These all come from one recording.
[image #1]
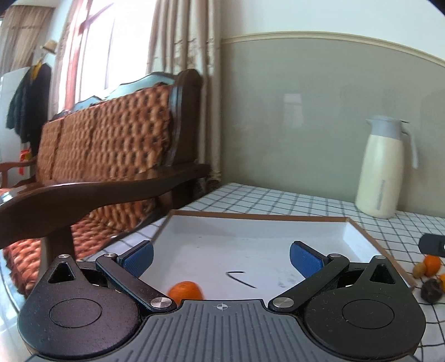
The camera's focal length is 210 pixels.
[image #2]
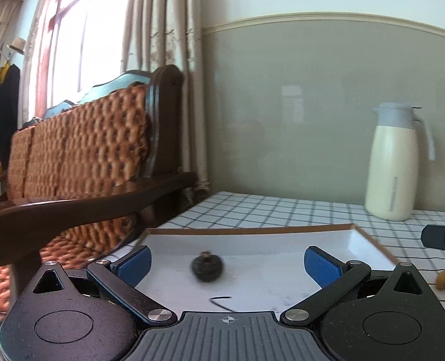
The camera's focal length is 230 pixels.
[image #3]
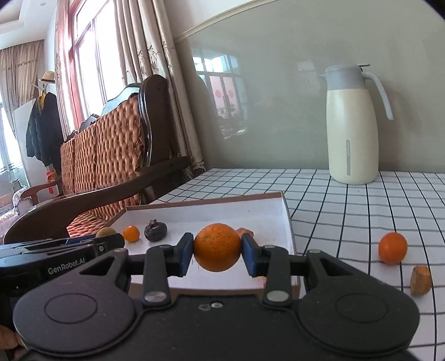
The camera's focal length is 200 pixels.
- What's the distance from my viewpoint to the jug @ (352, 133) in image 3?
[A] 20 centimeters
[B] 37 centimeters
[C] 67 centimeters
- B
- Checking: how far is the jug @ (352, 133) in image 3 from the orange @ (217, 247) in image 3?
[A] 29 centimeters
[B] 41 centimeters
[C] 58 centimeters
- B
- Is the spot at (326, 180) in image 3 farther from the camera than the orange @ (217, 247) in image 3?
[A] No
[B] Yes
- B
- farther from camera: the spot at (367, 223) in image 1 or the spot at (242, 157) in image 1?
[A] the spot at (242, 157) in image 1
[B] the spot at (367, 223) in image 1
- A
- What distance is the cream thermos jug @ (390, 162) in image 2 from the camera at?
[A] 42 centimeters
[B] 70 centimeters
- A
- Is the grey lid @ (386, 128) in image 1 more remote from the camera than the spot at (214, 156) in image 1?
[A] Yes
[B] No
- B
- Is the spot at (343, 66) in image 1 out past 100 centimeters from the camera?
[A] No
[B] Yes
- A
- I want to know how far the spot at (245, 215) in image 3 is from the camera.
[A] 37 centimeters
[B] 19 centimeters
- A
